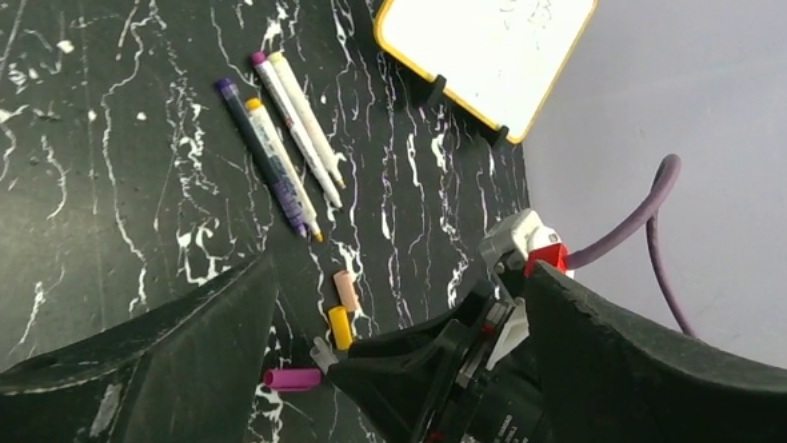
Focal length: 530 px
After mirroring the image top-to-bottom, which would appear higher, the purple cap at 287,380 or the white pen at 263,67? the purple cap
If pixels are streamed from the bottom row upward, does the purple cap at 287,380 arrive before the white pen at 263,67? yes
